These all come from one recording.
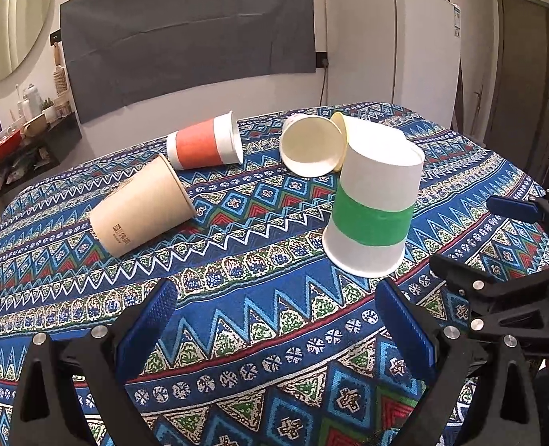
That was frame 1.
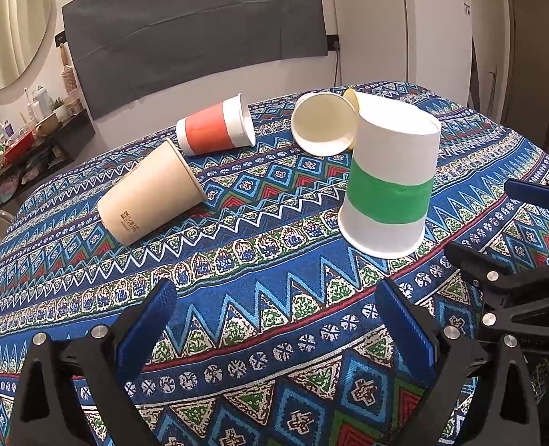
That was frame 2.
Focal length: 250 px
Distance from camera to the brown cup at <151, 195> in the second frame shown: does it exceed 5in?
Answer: Yes
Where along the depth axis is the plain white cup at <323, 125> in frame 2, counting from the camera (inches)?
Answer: 10.2in
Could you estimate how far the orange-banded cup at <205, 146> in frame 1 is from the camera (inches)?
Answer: 10.9in
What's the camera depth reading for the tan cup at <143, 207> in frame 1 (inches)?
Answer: 7.0in
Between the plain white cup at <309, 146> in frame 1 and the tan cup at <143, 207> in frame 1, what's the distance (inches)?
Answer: 7.6in
